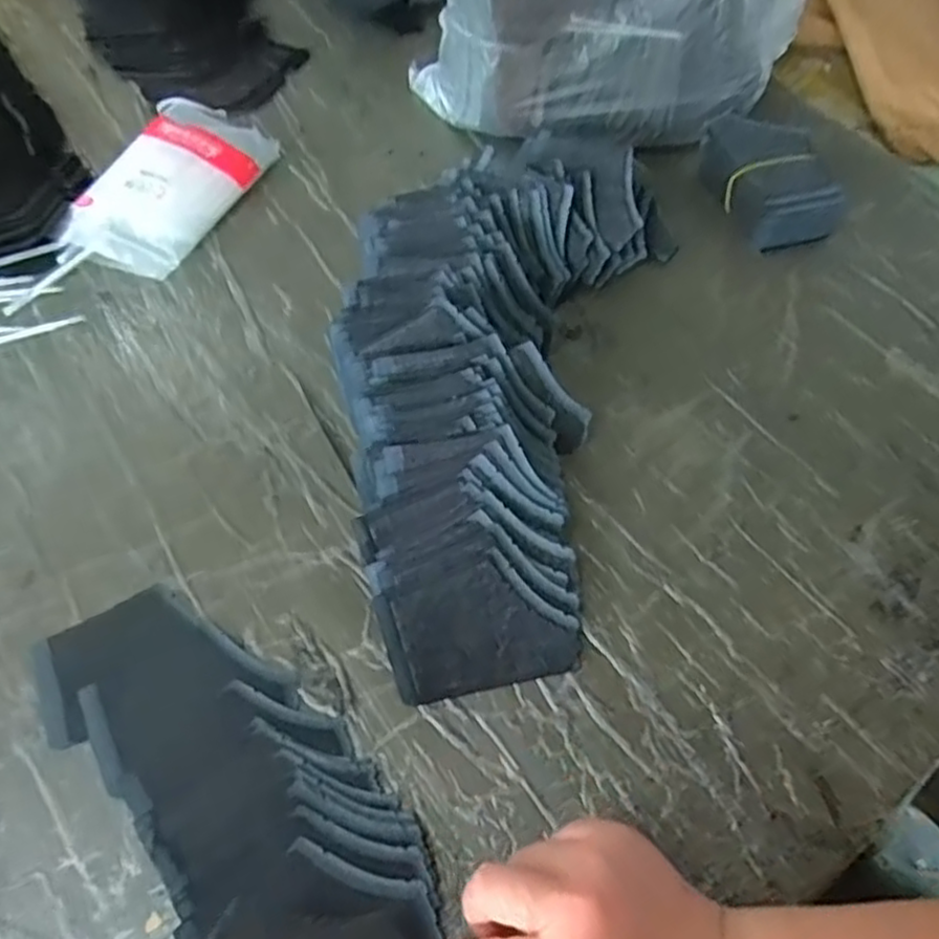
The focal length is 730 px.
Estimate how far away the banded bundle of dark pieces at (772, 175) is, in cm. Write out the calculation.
Edges: (704, 184), (840, 185)
Physical size ≈ 10.9 cm
Apparent size = sqrt((840 - 704)^2 + (185 - 184)^2) = 136 px
Distance from the camera = focal length * physical size / apparent size = 730 * 10.9 / 136 = 58.5 cm
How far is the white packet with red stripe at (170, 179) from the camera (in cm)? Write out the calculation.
Edges: (228, 120), (100, 264)
Physical size ≈ 15.5 cm
Apparent size = sqrt((228 - 100)^2 + (264 - 120)^2) = 193 px
Distance from the camera = focal length * physical size / apparent size = 730 * 15.5 / 193 = 58.6 cm
